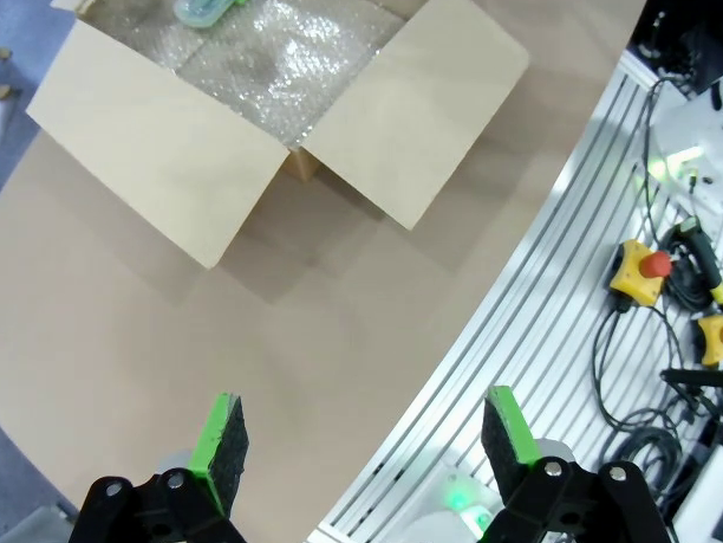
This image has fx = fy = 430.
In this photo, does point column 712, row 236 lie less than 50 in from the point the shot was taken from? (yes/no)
Yes.
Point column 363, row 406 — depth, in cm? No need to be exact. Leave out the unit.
42
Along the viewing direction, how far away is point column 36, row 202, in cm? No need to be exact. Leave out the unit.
43
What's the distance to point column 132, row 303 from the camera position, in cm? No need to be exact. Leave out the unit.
43
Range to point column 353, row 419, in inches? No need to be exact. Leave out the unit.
17
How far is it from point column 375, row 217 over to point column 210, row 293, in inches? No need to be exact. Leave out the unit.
8
